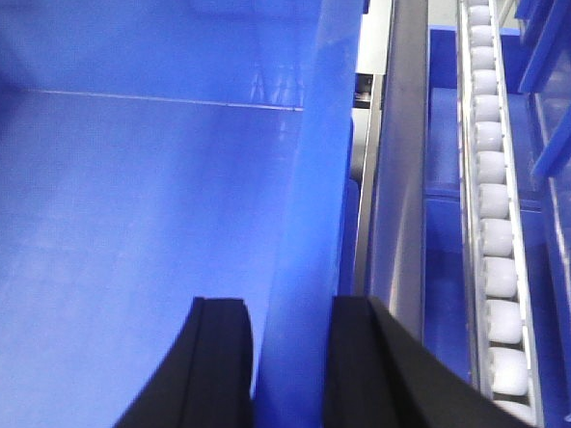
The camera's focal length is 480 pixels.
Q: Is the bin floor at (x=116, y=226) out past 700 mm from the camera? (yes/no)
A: no
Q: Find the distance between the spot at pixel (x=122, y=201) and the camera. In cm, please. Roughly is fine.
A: 32 cm
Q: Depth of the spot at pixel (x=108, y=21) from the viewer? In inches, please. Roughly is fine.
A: 12 in
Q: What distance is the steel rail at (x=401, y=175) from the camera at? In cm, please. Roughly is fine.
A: 37 cm
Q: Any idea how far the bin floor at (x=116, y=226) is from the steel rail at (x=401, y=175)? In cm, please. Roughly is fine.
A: 21 cm
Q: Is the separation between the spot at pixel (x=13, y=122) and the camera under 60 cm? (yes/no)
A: yes
